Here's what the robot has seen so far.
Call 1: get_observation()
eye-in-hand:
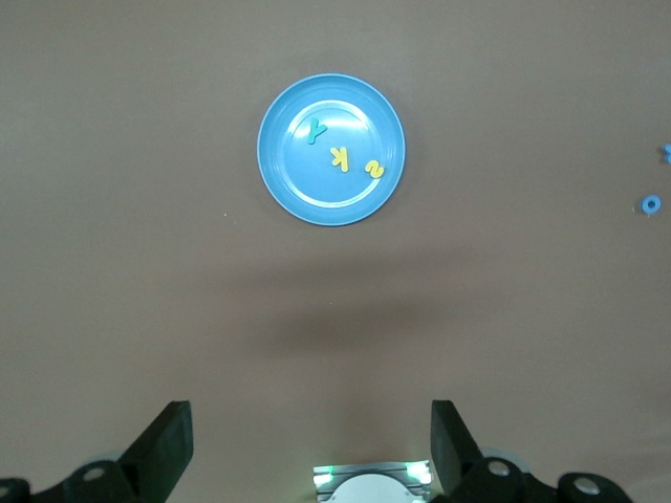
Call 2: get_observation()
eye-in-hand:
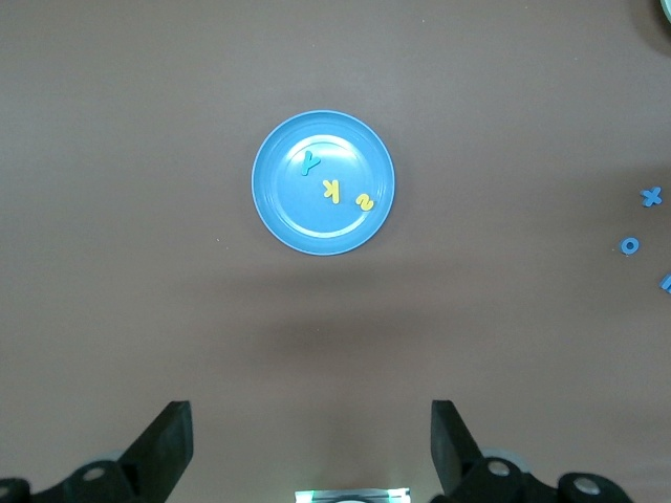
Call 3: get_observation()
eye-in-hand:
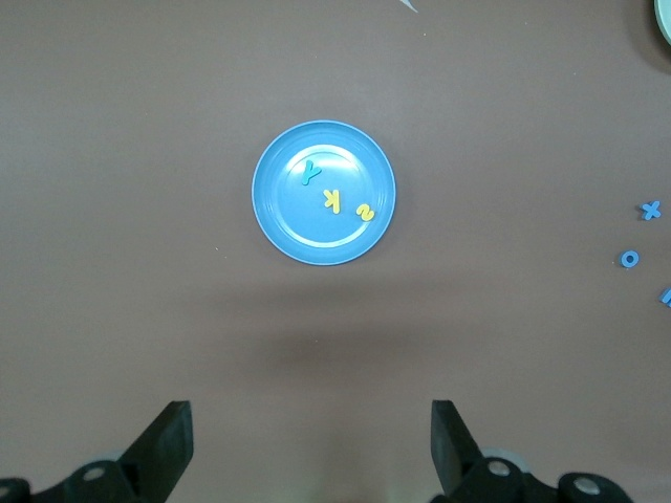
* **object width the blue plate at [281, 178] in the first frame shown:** 7.8 inches
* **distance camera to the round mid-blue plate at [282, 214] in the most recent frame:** 22.7 inches
